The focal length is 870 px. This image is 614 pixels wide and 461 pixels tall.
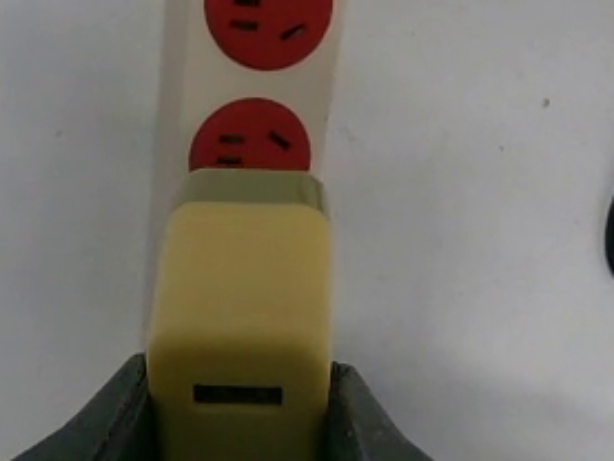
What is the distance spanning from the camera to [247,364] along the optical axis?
4.94 inches

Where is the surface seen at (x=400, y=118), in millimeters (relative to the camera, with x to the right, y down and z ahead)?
(32, -38, 303)

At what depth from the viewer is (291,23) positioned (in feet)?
0.799

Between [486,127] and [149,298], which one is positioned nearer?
[149,298]

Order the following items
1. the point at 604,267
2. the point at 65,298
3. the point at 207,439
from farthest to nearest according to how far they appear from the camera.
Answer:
the point at 604,267 > the point at 65,298 > the point at 207,439

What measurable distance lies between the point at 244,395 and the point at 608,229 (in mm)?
257

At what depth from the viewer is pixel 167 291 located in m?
0.134

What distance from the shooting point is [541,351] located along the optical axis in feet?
1.188

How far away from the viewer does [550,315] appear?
35.7cm

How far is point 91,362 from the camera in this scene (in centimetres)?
29.6

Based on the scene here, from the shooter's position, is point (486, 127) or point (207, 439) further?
point (486, 127)

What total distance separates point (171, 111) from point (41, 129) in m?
0.040

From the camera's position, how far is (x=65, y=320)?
0.287 meters

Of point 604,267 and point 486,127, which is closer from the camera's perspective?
point 486,127

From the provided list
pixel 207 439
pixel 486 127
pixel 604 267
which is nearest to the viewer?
pixel 207 439

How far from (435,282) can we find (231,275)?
20.6 centimetres

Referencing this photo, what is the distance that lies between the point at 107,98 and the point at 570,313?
8.19 inches

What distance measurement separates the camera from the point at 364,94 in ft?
0.969

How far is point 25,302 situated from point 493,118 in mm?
174

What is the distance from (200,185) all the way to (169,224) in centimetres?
1.1

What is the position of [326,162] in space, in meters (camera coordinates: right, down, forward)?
(0.007, -0.023, 0.300)

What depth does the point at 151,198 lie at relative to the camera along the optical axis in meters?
0.283

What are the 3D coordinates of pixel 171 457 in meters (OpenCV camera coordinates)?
(-0.021, 0.034, 0.129)
